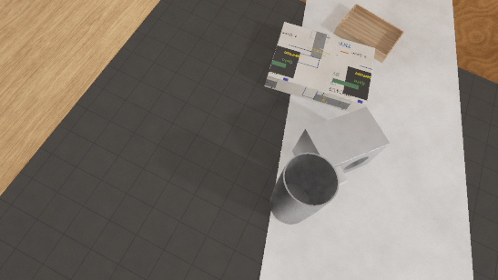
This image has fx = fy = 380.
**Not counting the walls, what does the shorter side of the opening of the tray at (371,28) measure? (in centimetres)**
5

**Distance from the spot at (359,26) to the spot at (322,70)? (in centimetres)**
12

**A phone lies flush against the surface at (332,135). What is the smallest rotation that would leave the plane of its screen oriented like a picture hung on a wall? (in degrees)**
90

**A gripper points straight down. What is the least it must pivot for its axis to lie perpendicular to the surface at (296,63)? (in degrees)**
0

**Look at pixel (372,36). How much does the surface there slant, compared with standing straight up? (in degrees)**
90

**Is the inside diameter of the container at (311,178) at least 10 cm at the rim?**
no

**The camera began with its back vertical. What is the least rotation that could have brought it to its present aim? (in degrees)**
64

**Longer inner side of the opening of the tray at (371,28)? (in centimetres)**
8

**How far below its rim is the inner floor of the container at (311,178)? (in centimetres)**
8

